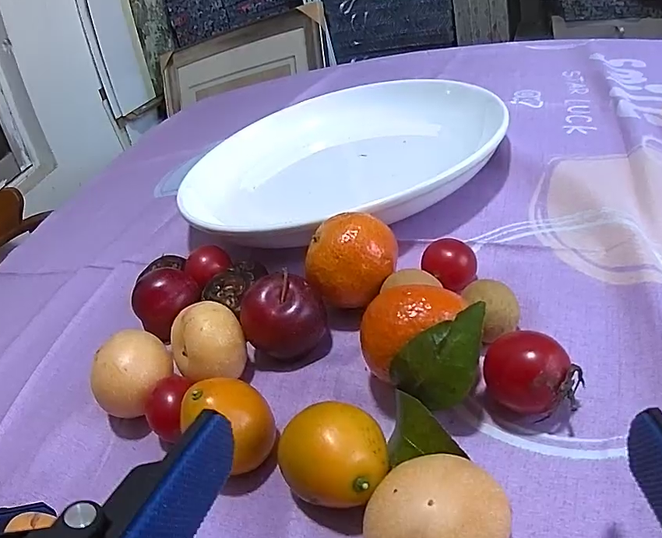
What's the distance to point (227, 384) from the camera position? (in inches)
Somewhere near 7.1 in.
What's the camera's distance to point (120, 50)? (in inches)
Close to 57.8 in.
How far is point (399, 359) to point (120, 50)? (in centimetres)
That's roughly 172.8 cm.
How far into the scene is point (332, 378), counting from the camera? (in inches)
About 8.3 in from the camera.
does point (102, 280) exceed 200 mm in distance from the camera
Yes.
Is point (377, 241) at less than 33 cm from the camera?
Yes.
